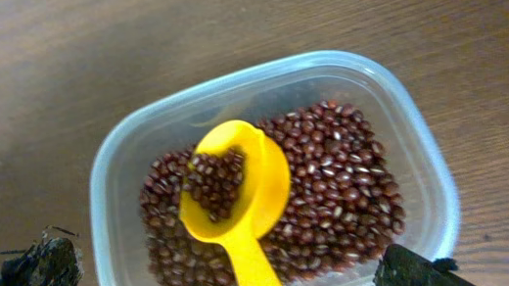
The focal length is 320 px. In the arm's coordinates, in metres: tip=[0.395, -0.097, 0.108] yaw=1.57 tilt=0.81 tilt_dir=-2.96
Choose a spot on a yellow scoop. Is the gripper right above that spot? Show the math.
Yellow scoop: pixel (235, 233)
Spot straight below the gripper: (249, 259)
Error right in the image ≈ -0.007 m
Error up in the image ≈ 0.011 m
Image right, in the arm's axes = (cos(yaw), sin(yaw)) = (cos(1.57), sin(1.57)) = (0.001, 1.000)
Image up, in the arm's axes = (-sin(yaw), cos(yaw)) = (-1.000, 0.001)
Move = error right · image right + error up · image up = -0.007 · (0.001, 1.000) + 0.011 · (-1.000, 0.001) = (-0.011, -0.007) m
Target = tip + move = (0.395, -0.097) + (-0.011, -0.007) = (0.384, -0.104) m
Length of the move = √((-0.011)² + (-0.007)²) = 0.013 m
Lined up (within 0.02 m)? 0.013 < 0.02, so yes
